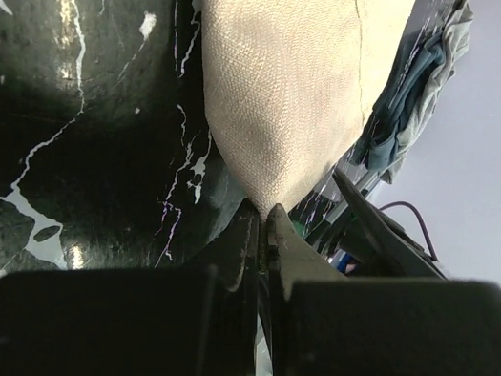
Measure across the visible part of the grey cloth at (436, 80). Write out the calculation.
True size ≈ 29.9 cm
Opposite edges: (396, 174), (469, 7)
Apparent size = √((469 - 396)² + (174 - 7)²) = 182 px
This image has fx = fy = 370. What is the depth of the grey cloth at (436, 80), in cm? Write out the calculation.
Distance = focal length × true size / apparent size = 370 × 29.9 / 182 = 60.8 cm
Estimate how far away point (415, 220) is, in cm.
88.2
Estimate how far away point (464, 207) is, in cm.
80.9
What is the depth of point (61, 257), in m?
0.116
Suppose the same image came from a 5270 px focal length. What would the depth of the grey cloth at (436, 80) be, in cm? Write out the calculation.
Distance = focal length × true size / apparent size = 5270 × 29.9 / 182 = 865.8 cm
